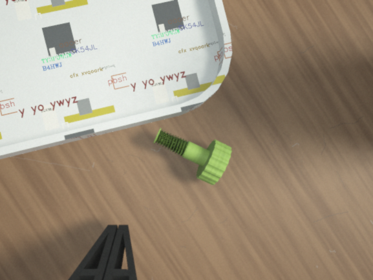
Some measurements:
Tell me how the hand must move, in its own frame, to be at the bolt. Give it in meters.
0.035 meters to the right / 0.028 meters up / 0.018 meters forward
